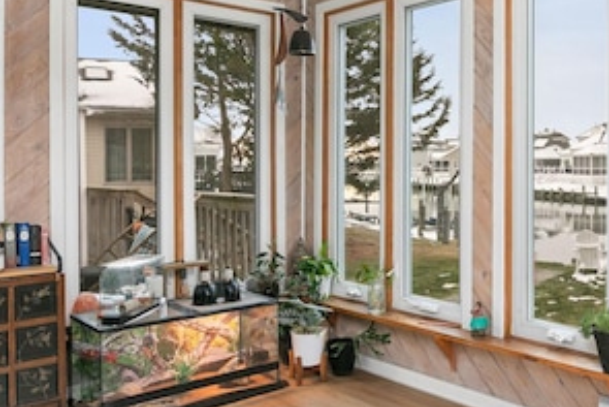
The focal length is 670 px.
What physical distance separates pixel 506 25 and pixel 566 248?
45.6 inches

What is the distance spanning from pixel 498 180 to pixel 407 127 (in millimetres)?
841

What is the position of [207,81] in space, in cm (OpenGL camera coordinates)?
(-59, 78, -442)

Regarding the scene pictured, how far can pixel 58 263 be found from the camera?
12.0 ft

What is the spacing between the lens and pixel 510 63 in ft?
10.6

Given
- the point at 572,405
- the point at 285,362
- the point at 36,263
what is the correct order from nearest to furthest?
the point at 572,405
the point at 36,263
the point at 285,362

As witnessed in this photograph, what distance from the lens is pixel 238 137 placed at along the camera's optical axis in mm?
4537

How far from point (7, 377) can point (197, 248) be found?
128 centimetres

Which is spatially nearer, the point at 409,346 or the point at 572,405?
the point at 572,405

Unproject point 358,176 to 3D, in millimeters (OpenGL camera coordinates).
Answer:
(364, 179, -4389)

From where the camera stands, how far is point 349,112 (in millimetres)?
4422

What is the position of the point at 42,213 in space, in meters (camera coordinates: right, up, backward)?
(-1.35, -0.04, -3.90)

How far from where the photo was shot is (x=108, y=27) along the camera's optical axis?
162 inches

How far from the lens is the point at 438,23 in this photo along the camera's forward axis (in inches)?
149

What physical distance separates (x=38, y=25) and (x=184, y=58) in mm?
797

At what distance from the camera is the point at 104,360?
3452 mm

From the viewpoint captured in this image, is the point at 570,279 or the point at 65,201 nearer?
the point at 570,279

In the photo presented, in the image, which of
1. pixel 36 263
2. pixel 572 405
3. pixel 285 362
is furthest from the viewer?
pixel 285 362

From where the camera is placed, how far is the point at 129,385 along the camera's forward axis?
3.55 metres

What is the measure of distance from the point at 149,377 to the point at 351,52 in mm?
2281

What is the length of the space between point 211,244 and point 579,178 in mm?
2378

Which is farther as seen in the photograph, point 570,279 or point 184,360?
point 184,360

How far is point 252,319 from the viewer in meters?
3.92
